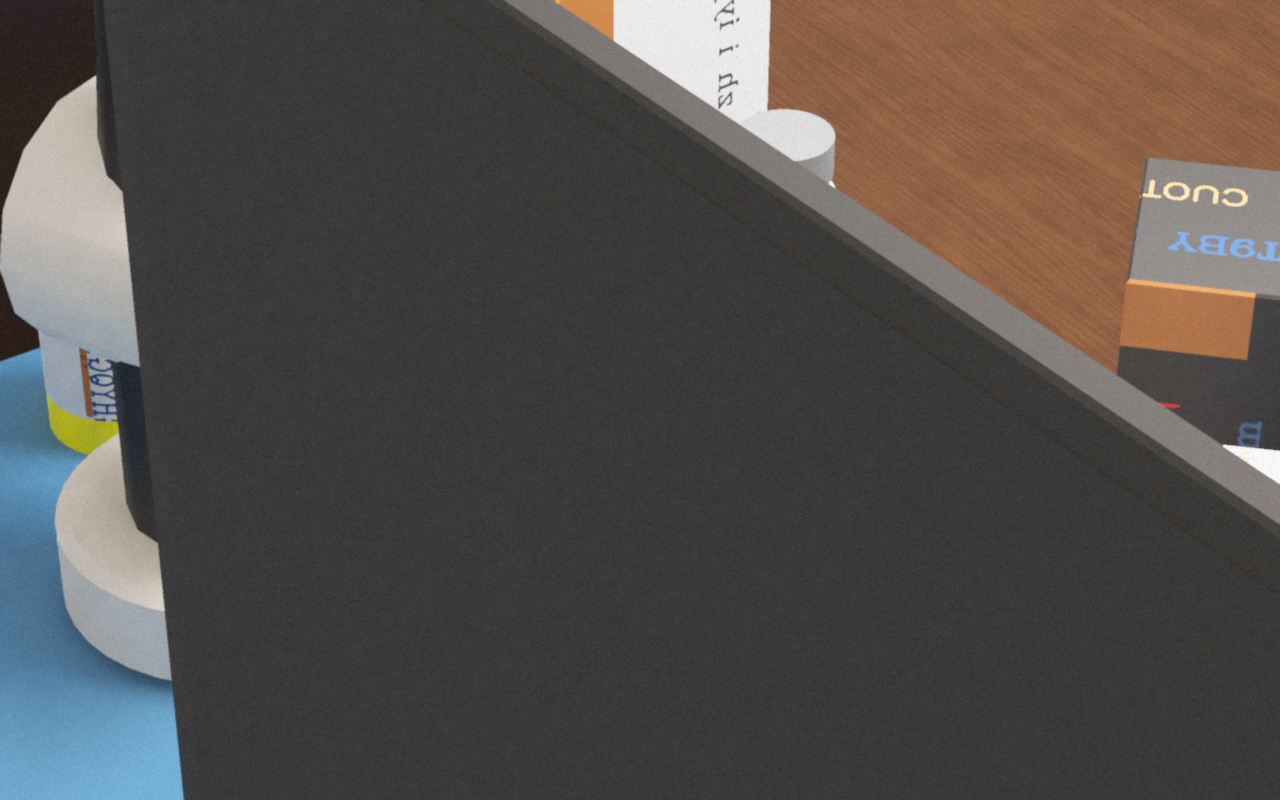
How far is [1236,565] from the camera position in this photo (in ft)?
1.413

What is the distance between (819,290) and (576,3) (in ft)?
1.957

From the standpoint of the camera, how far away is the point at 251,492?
670 mm

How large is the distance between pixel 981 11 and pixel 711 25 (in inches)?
79.72

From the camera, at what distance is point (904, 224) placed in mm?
2819

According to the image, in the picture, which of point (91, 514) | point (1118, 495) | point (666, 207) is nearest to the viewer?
point (1118, 495)

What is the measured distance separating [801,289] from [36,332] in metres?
0.952

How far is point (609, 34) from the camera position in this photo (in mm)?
1084

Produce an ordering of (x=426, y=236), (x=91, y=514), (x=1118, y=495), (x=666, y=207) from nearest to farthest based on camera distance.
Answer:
(x=1118, y=495), (x=666, y=207), (x=426, y=236), (x=91, y=514)

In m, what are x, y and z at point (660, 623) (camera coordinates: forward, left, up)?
(0.556, -0.003, -0.036)

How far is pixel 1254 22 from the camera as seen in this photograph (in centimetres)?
308.9

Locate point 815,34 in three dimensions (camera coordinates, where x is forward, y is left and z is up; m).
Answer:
(3.070, -0.156, 0.325)

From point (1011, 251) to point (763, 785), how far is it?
2.264 m

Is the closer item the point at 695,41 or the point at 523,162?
the point at 523,162

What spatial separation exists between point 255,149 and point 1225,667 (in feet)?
0.783

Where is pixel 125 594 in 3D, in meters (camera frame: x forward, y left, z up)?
(1.034, 0.154, -0.058)

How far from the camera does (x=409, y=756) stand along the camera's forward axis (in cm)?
65.4

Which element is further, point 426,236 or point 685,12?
point 685,12

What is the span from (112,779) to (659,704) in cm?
48.0

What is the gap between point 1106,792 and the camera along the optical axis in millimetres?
471

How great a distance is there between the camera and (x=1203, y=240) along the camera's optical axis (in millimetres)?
877

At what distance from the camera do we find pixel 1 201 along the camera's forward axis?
135.9 cm
